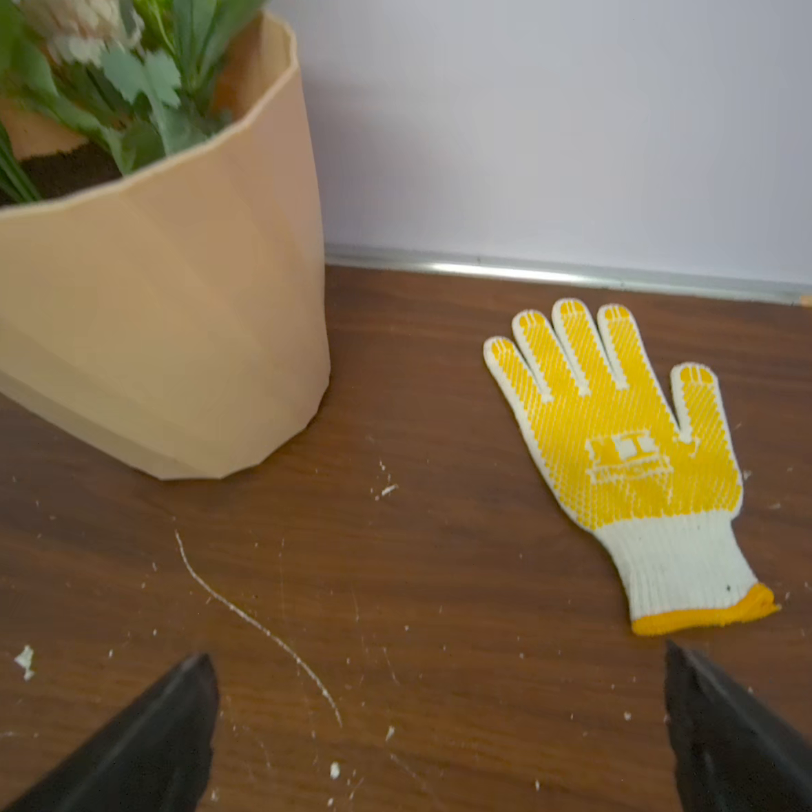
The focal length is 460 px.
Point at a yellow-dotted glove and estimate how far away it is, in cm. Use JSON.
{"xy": [642, 474], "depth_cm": 27.9}
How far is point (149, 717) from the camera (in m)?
0.085
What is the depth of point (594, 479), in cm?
27.7
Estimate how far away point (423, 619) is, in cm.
24.3
